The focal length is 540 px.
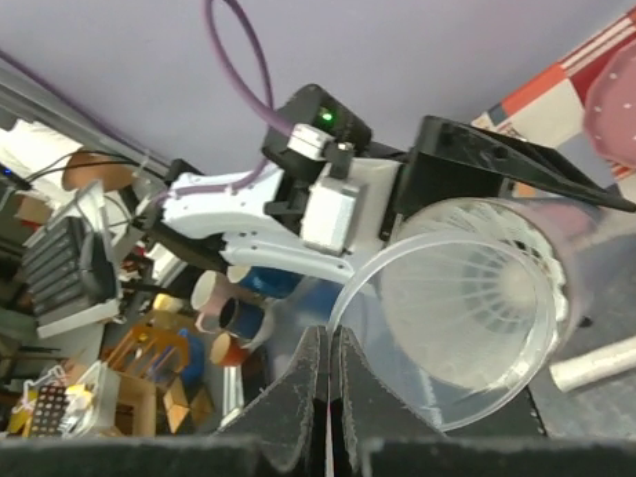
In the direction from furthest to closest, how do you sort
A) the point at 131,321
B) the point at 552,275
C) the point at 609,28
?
the point at 131,321 → the point at 609,28 → the point at 552,275

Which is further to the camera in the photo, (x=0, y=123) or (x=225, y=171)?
(x=225, y=171)

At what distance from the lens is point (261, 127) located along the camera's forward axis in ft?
2.820

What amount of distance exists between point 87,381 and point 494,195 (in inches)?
105.59

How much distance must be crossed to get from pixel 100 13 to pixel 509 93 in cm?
59.9

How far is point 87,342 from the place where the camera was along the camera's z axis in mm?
4107

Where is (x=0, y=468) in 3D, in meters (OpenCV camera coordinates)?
(-0.020, 0.014, 0.034)

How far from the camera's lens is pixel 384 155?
15.88 inches

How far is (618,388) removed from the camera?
49.3cm

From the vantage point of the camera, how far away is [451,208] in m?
0.188

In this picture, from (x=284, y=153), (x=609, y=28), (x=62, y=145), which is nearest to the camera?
(x=284, y=153)

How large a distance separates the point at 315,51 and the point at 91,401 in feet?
7.404

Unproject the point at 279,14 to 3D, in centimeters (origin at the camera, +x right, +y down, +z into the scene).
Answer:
(-5.1, -30.0, 73.7)

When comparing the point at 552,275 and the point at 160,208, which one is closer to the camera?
the point at 552,275

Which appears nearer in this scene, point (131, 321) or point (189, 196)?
point (189, 196)

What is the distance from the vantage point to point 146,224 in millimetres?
633

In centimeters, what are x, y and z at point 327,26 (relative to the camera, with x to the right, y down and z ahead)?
(1.4, -29.1, 75.3)

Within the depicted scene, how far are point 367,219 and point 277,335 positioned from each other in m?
0.705

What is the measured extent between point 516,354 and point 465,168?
0.176 meters

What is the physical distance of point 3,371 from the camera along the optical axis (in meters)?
4.568

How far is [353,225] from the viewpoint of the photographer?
0.310 metres

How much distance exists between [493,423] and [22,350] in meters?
5.031

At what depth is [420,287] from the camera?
0.582ft
